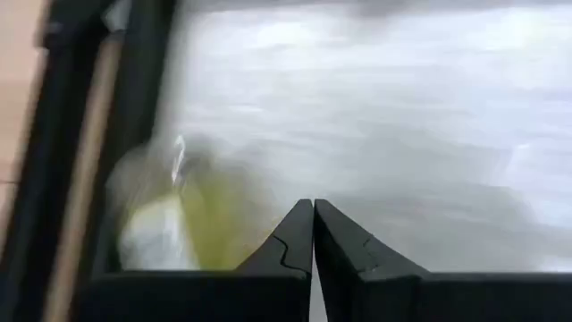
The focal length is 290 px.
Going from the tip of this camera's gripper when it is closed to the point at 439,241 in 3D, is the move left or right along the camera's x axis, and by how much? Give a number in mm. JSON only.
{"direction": "right", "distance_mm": 50}

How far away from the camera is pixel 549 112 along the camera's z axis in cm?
11.0

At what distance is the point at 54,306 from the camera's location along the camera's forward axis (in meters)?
0.146

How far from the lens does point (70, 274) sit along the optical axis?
0.147m

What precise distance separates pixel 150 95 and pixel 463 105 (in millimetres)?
151

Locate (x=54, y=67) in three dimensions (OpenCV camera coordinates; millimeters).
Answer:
(-133, -55, 163)

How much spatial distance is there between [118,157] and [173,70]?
0.057 m

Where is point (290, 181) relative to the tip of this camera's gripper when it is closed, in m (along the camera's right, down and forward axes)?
(-0.009, -0.011, 0.025)

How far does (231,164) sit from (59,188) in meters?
0.099

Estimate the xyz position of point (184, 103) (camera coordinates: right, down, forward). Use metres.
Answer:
(-0.056, -0.033, 0.158)

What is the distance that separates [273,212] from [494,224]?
89 millimetres

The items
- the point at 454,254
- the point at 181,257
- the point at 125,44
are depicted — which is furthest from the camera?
the point at 125,44

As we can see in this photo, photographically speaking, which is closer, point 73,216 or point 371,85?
point 371,85

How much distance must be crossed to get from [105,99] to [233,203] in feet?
0.335

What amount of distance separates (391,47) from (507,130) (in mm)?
58

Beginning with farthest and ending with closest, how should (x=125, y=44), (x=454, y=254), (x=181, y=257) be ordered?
(x=125, y=44), (x=181, y=257), (x=454, y=254)

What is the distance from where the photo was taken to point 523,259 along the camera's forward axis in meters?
0.105

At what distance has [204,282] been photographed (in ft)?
0.110

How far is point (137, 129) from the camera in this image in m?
0.150

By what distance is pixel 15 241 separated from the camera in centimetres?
15.1

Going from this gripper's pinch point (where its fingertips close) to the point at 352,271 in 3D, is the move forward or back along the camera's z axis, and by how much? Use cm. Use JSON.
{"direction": "back", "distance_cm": 4.8}

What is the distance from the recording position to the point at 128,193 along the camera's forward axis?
14.3 centimetres

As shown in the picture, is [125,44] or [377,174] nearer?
[377,174]

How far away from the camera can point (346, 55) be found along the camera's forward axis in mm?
136

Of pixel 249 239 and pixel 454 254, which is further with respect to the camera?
pixel 249 239

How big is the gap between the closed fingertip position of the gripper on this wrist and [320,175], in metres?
0.026

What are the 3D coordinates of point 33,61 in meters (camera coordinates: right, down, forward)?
(-0.173, -0.069, 0.195)
